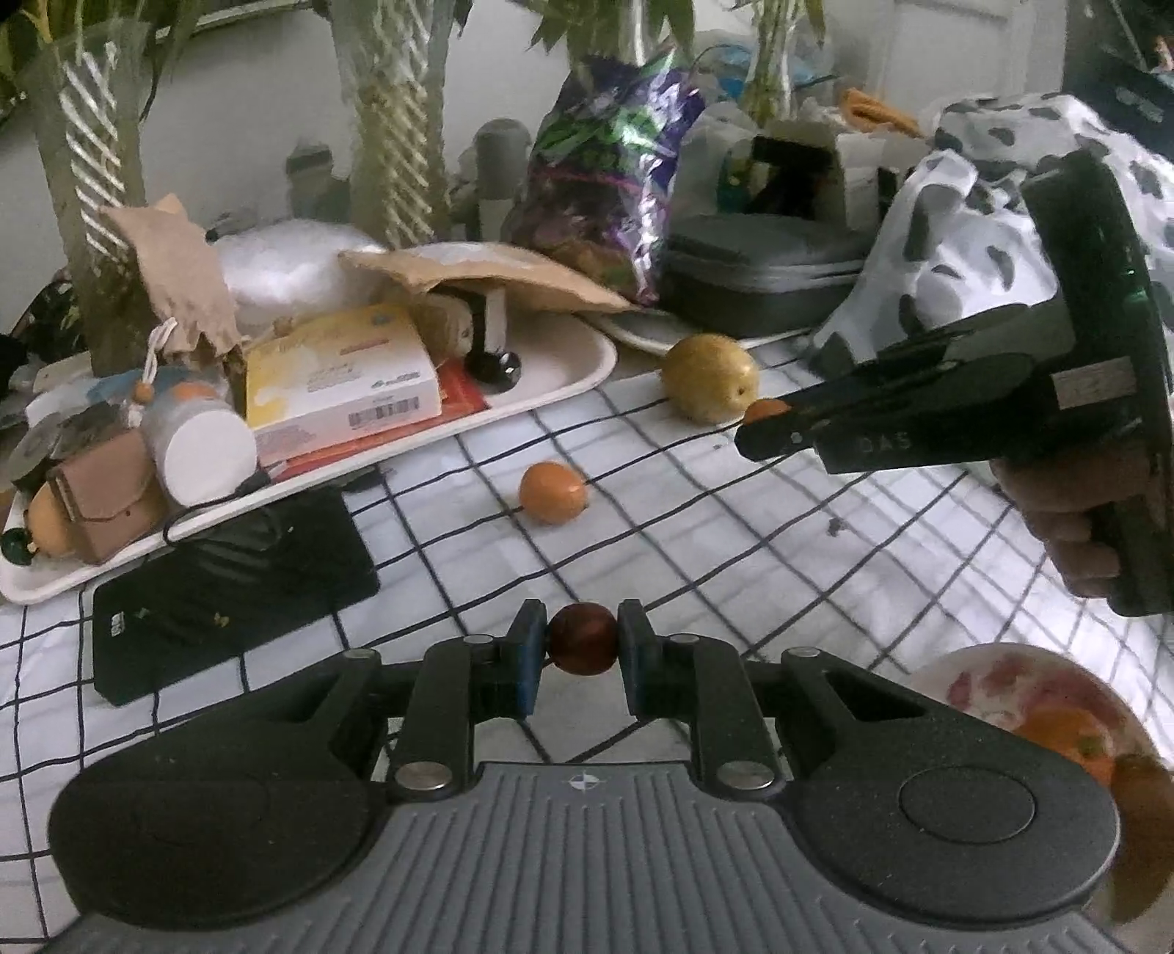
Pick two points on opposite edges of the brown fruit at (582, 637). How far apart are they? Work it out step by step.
Physical span ≈ 1.9 cm
Edges: (582, 602), (582, 675)
Apparent span = 675 - 602 = 73 px
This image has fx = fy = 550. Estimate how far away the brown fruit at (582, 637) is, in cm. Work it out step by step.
Distance = focal length * physical span / apparent span = 550 * 1.9 / 73 = 14.3 cm
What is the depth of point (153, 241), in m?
0.209
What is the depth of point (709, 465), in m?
0.289
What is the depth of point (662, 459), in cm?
29.2
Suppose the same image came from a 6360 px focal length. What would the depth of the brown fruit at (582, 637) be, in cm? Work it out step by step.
Distance = focal length * physical span / apparent span = 6360 * 1.9 / 73 = 165.5 cm
